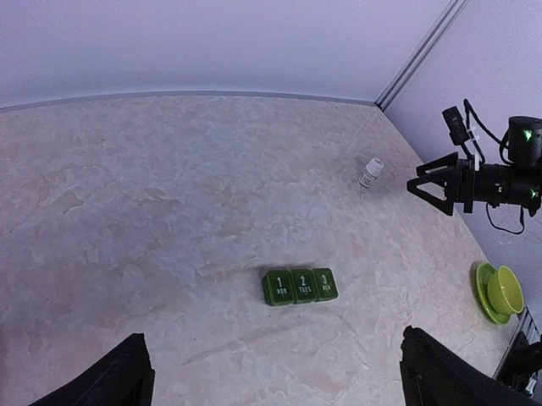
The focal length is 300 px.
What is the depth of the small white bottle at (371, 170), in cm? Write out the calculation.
True span ≈ 5.7 cm
Opposite edges: (360, 184), (380, 160)
Span in pixels = √((380 - 360)² + (184 - 160)²) = 31 px
Depth = focal length · true span / span in pixels = 300 · 5.7 / 31 = 55.2 cm
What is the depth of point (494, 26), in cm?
52.0
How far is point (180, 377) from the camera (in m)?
0.247
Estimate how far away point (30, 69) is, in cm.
32.4
